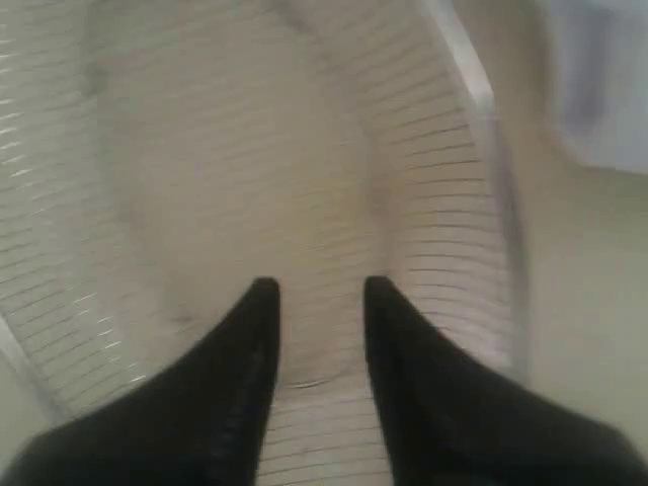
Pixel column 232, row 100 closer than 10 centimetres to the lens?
nope
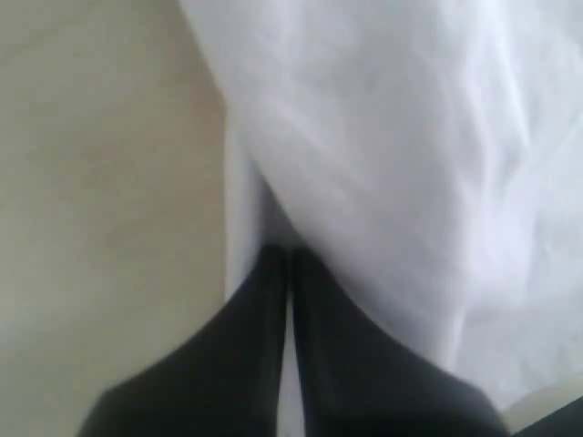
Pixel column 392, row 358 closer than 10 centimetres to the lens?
yep
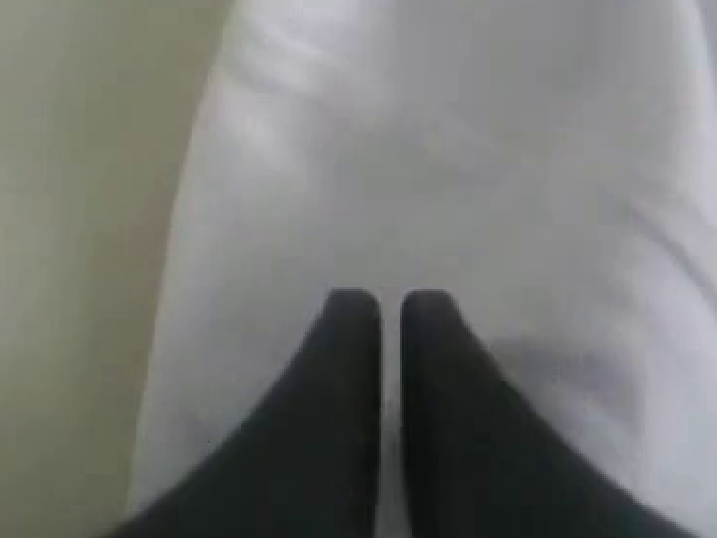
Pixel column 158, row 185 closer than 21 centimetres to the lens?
yep
